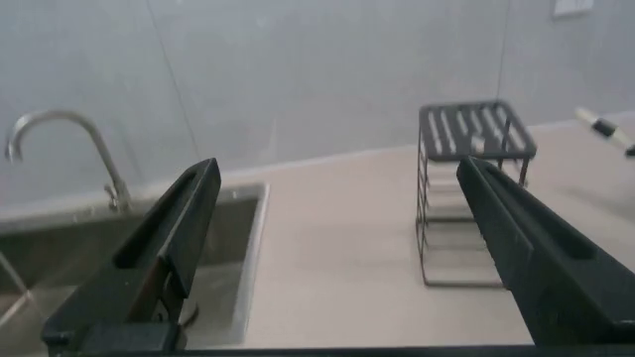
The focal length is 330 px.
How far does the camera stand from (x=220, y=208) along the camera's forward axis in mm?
754

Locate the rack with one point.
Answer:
(458, 147)
